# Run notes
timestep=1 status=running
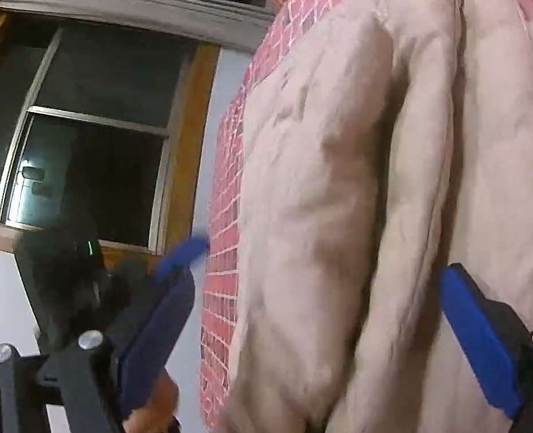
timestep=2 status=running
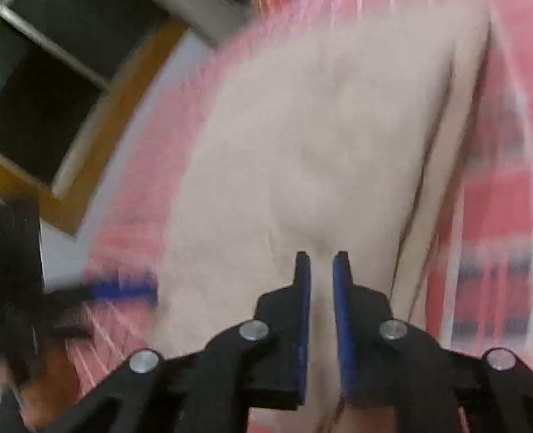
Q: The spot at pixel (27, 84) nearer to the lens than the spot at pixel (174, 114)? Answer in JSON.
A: {"estimate": false}
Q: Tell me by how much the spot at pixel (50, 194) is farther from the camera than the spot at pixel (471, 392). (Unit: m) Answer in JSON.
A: {"estimate_m": 1.48}
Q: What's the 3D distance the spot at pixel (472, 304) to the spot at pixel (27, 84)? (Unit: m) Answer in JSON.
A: {"estimate_m": 2.15}
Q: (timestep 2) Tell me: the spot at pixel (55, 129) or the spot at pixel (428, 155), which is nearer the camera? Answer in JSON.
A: {"estimate": "spot at pixel (428, 155)"}
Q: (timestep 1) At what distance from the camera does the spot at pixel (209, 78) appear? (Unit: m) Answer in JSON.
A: {"estimate_m": 2.03}
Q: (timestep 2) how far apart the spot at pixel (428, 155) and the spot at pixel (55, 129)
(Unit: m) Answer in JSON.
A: {"estimate_m": 1.97}
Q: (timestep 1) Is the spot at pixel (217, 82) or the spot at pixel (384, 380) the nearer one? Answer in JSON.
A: {"estimate": "spot at pixel (384, 380)"}
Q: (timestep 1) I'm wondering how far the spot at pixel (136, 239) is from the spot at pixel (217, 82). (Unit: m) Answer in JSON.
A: {"estimate_m": 1.03}
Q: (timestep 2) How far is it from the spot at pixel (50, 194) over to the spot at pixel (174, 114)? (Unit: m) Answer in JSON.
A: {"estimate_m": 1.09}
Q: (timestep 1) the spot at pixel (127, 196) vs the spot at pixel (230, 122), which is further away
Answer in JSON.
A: {"estimate": "spot at pixel (127, 196)"}
